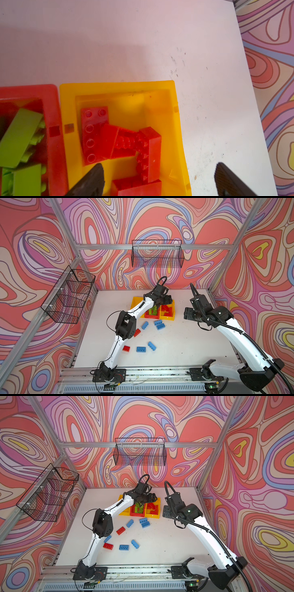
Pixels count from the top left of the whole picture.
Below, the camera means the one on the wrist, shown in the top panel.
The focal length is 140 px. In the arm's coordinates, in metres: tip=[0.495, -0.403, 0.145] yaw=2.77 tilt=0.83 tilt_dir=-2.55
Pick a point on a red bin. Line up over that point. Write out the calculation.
Red bin: pixel (6, 92)
Going straight down, the gripper lands at: (120, 150)
Offset right in the picture ≈ -0.094 m
Offset up in the picture ≈ 0.052 m
Picture right, in the arm's axes = (cos(yaw), sin(yaw)) = (cos(2.77), sin(2.77)) = (-0.932, 0.363)
Picture up, in the arm's axes = (-sin(yaw), cos(yaw)) = (-0.363, -0.932)
Move = offset right · picture right + offset up · picture up = -0.094 · (-0.932, 0.363) + 0.052 · (-0.363, -0.932) = (0.069, -0.083) m
Target = tip + move = (0.495, -0.403) + (0.069, -0.083) = (0.564, -0.486) m
Distance to move = √(0.069² + (-0.083)²) = 0.108 m
Lined up already (within 0.02 m)? 0.108 ≥ 0.02, so no
